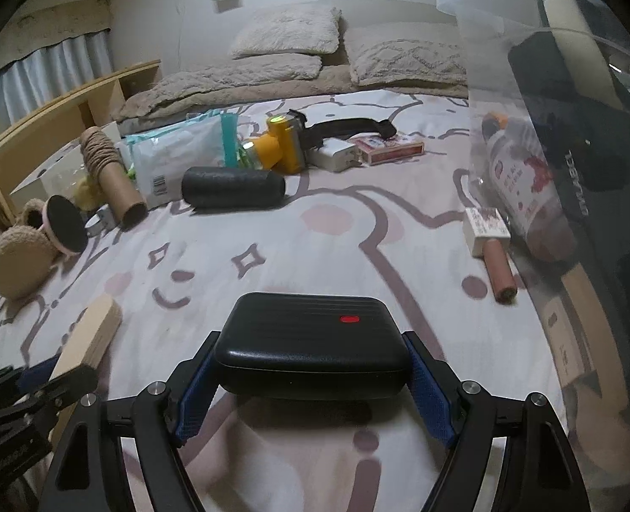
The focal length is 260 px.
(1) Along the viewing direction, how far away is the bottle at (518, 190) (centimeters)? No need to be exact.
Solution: 14 cm.
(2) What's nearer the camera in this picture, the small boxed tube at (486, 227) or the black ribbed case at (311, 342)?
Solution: The black ribbed case.
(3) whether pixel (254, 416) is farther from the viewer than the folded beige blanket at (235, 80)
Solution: No.
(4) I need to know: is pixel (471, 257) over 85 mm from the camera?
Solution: Yes.
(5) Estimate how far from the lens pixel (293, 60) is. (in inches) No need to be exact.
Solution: 27 in.
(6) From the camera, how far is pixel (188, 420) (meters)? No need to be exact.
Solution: 0.06 m.
